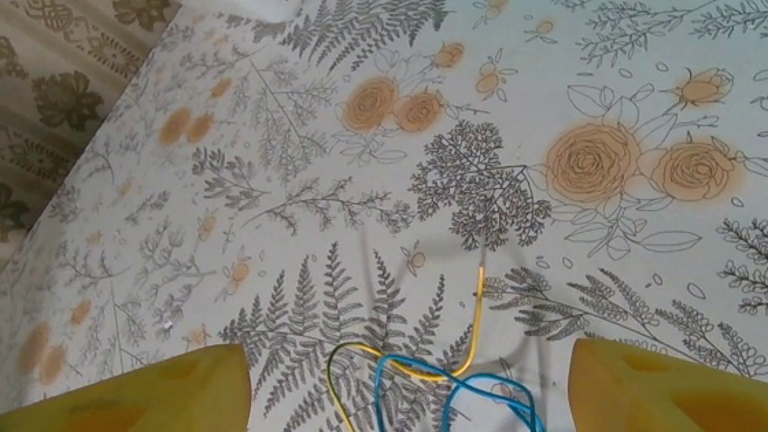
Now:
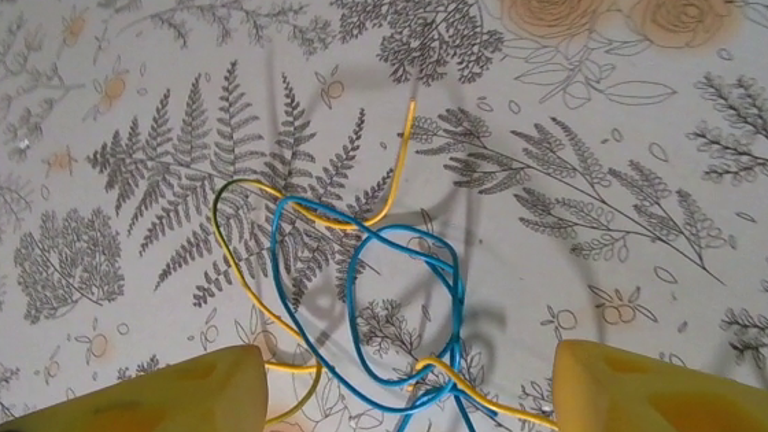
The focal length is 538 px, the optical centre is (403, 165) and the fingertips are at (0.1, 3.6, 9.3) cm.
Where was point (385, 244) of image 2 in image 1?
[472, 391]
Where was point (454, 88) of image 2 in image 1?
[515, 251]
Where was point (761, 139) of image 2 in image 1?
out of view
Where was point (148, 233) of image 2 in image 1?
[271, 396]
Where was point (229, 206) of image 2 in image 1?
[338, 367]
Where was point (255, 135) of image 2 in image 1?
[356, 303]
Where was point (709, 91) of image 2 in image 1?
[730, 234]
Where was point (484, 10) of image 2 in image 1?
[532, 184]
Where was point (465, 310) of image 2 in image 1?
out of view
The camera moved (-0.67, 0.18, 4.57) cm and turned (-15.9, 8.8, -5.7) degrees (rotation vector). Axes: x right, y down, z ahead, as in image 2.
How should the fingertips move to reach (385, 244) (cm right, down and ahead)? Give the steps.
Match in image 1: (472, 391)
Lens distortion: small, but the parallax is too slight for a reliable depth
Depth ≈ 18.6 cm
Right of the camera = (x − centre x) × depth ÷ focal length = (385 − 403) × 18.6 ÷ 538 = -0.6 cm
Down from the camera = (y − centre y) × depth ÷ focal length = (244 − 165) × 18.6 ÷ 538 = 2.7 cm
Offset = (right, down, depth) − fingertips = (-0.6, 2.7, 18.6) − (0.1, 3.6, 9.3) = (-0.7, -0.9, 9.3) cm
Would the fingertips close on that exact spot? no
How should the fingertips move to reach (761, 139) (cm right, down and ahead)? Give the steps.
Match in image 1: out of view, so can't triangulate
Depth ≈ 15.3 cm
Right of the camera ≈ 10.4 cm
Down from the camera ≈ -0.8 cm
Offset = (right, down, depth) − fingertips = (10.4, -0.8, 15.3) − (0.1, 3.6, 9.3) = (10.3, -4.4, 6.0) cm
Would the fingertips close on that exact spot? no
